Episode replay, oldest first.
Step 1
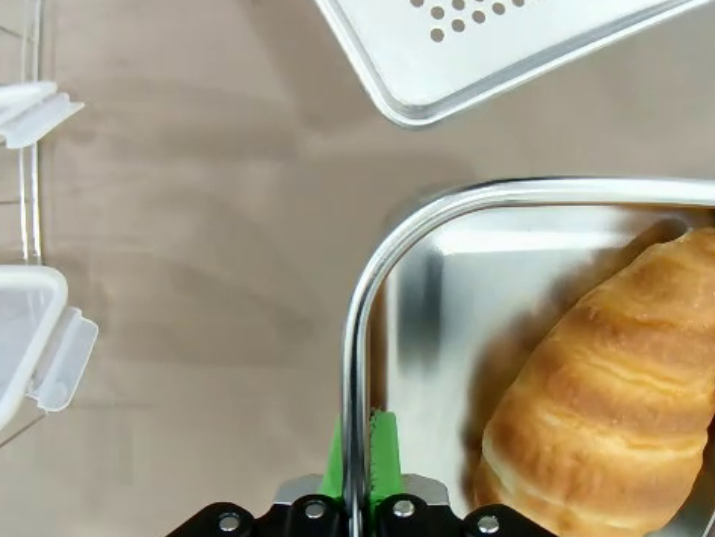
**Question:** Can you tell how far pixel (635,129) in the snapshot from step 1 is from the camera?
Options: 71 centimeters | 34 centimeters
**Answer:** 34 centimeters

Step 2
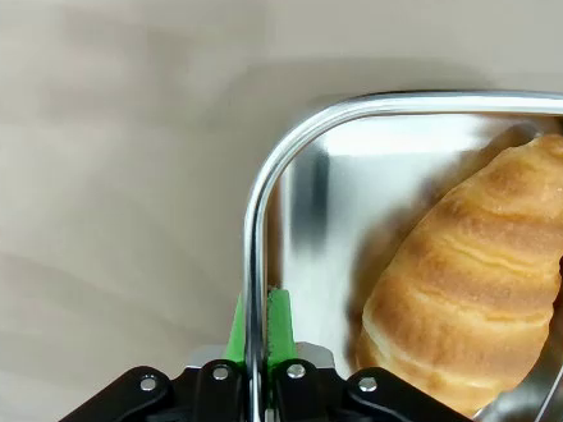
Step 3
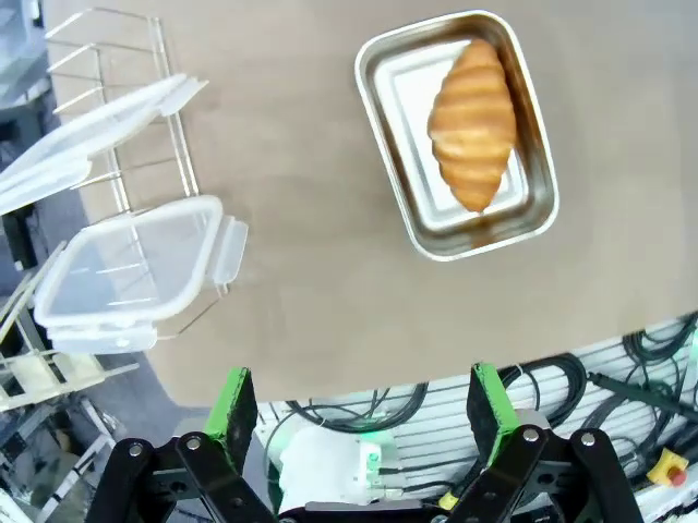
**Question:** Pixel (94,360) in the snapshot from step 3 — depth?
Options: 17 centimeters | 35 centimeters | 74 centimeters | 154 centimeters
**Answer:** 154 centimeters

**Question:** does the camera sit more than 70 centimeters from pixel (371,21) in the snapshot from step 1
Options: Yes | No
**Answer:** No

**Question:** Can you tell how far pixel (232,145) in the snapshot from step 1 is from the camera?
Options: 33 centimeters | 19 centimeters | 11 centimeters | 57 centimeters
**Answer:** 33 centimeters

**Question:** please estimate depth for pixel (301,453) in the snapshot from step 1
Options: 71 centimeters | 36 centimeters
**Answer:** 36 centimeters

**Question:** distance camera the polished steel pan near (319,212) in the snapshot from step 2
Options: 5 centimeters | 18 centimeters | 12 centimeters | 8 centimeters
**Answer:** 18 centimeters

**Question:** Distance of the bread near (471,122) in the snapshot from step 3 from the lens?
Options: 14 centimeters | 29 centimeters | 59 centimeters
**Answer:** 29 centimeters

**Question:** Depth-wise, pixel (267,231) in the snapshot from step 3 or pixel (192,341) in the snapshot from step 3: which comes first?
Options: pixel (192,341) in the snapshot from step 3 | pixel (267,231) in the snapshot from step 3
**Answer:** pixel (267,231) in the snapshot from step 3

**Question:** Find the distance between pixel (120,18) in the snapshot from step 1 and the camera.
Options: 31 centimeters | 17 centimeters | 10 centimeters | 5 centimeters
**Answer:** 31 centimeters

